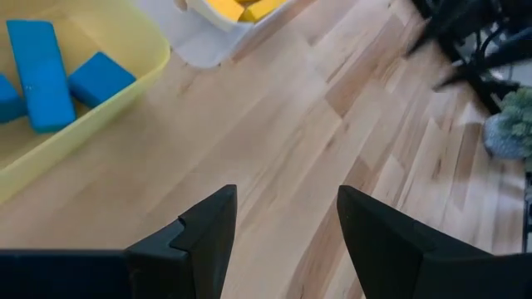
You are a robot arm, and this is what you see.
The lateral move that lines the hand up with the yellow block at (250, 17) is 2.8 cm left.
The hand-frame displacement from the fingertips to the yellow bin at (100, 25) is 13.7 cm left, 7.7 cm up and 12.5 cm forward.
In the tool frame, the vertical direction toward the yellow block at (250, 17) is up.
